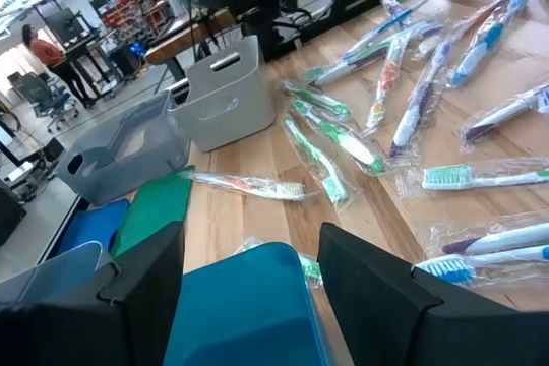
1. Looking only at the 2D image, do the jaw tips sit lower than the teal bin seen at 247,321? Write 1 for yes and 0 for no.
0.
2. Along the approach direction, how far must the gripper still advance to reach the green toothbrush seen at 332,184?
About 19.6 cm, forward only.
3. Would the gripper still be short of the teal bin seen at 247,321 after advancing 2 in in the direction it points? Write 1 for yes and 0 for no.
1
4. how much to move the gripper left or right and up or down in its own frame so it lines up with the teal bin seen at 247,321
Aligning the claw with the teal bin seen at 247,321 in the gripper frame takes 0.5 cm right and 11.5 cm down.
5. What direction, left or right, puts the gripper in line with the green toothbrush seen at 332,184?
Hmm, right.
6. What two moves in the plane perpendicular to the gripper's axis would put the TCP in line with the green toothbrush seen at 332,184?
The gripper should go 9.0 cm right and 4.9 cm down.
